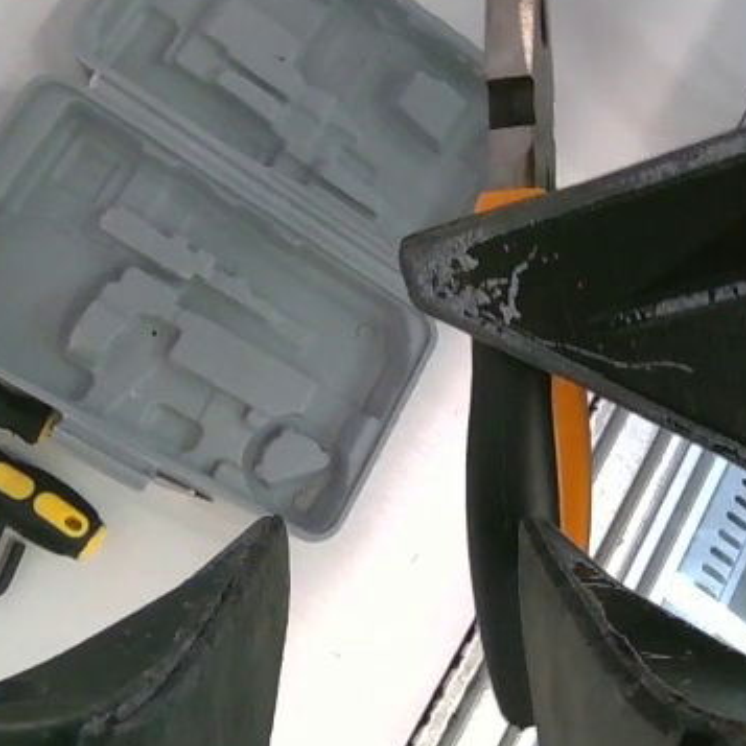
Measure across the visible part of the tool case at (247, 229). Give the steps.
Real size ≈ 19.7 cm
Opposite edges: (43, 81), (425, 359)
Size in pixels = √((425 − 43)² + (359 − 81)²) = 472 px
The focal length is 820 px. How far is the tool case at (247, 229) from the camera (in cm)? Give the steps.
Depth = focal length × real size ÷ size in pixels = 820 × 19.7 ÷ 472 = 34.2 cm
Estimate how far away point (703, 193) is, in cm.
13.3
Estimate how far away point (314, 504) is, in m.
0.365
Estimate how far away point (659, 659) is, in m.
0.083
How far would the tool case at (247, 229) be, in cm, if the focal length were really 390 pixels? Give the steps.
Depth = focal length × real size ÷ size in pixels = 390 × 19.7 ÷ 472 = 16.3 cm
